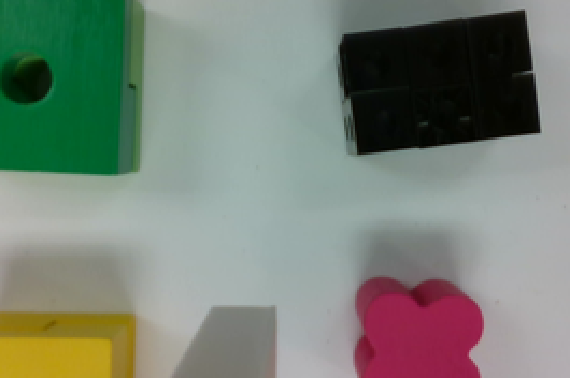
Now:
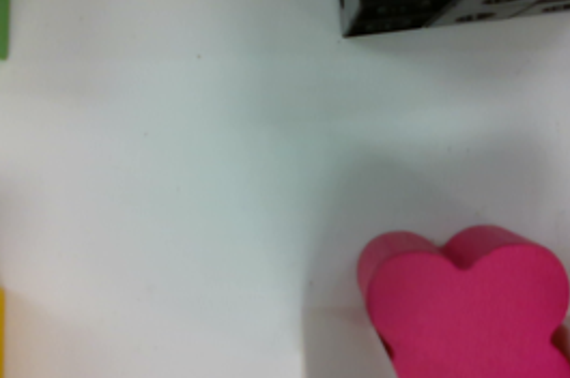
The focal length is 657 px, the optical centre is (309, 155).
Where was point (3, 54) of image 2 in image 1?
[136, 168]
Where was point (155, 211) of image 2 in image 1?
[230, 265]
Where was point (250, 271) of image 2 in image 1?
[289, 303]
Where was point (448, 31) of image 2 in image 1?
[414, 150]
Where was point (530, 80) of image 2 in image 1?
[467, 181]
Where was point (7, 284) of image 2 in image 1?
[137, 312]
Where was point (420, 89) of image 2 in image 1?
[397, 187]
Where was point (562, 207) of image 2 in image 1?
[489, 262]
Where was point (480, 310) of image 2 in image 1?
[430, 329]
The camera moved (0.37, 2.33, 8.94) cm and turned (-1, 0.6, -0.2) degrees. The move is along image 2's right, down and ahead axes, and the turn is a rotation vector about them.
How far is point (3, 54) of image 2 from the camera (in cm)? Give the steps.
In image 1: (136, 168)
Lens distortion: small
Corrected for the turn = (136, 168) rotated by (1, -0.6, 0.2) degrees = (129, 156)
Disparity in x = 129 − 3 = 126 px
Pixels from centre = 129 − 309 = -180 px
Depth = (focal length × move right − pixels from centre × move ahead) / disparity = (657 × 0.37 − (-180) × 8.94) / 126 = (243.09 − (-1609.2)) / 126 = 1852.29 / 126 = 14.7 cm
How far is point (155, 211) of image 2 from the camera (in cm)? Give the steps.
In image 1: (230, 265)
Lens distortion: small
Corrected for the turn = (230, 265) rotated by (1, -0.6, 0.2) degrees = (223, 253)
Disparity in x = 223 − 155 = 68 px
Pixels from centre = 223 − 309 = -86 px
Depth = (focal length × move right − pixels from centre × move ahead) / disparity = (657 × 0.37 − (-86) × 8.94) / 68 = (243.09 − (-768.84)) / 68 = 1011.93 / 68 = 14.9 cm
